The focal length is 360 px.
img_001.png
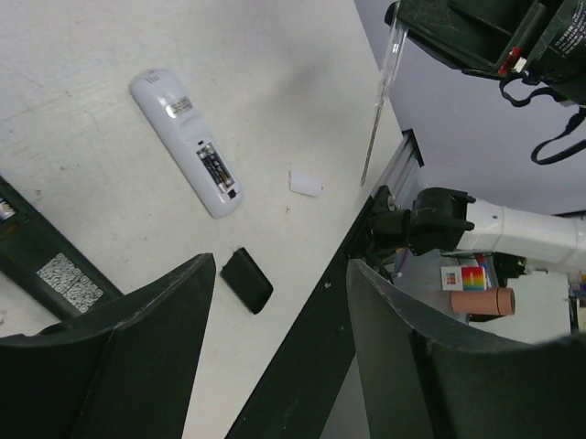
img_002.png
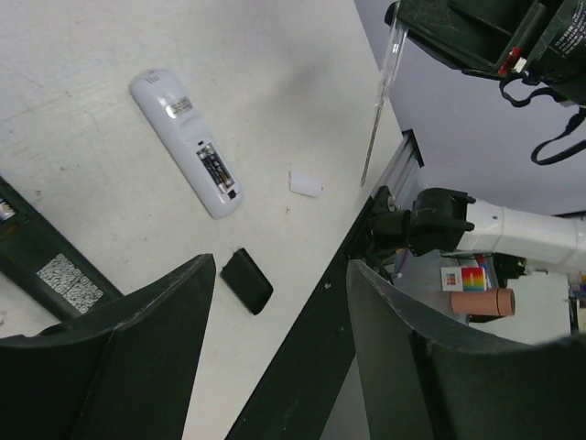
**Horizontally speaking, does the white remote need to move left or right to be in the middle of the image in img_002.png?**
Right.

